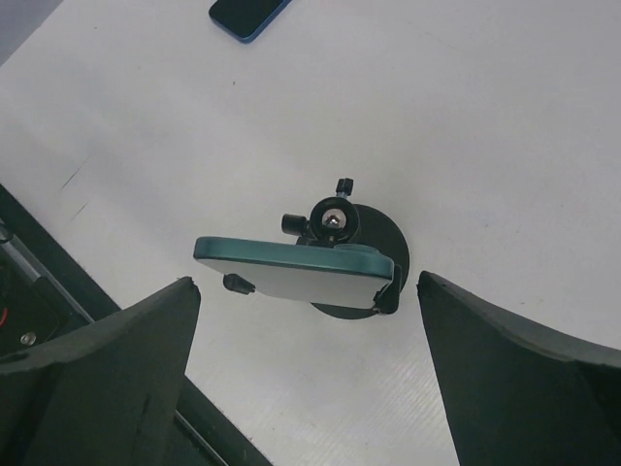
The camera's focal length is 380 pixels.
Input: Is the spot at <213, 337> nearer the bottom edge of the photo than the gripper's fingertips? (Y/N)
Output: Y.
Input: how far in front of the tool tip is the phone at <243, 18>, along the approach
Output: Close to 41.1 cm.
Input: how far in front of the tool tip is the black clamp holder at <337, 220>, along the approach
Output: Close to 5.4 cm.
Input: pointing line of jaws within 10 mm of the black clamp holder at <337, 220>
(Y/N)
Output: N
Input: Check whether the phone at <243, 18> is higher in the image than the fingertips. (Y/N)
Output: Y.
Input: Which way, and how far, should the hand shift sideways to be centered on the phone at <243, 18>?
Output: Should be 8.2 cm left.
